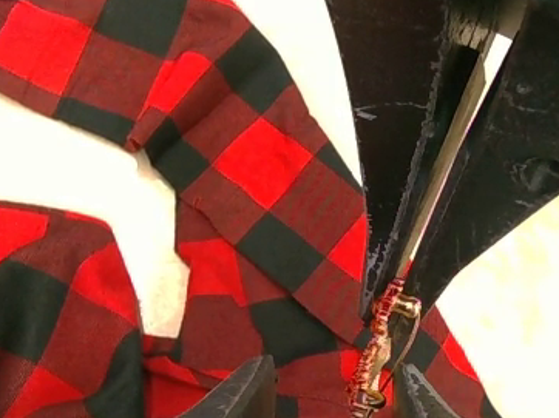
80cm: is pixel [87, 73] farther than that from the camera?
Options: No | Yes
No
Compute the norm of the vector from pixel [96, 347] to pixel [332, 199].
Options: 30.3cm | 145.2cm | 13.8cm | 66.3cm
13.8cm
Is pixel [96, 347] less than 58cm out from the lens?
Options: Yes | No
Yes
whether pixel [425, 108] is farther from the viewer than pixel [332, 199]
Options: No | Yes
No
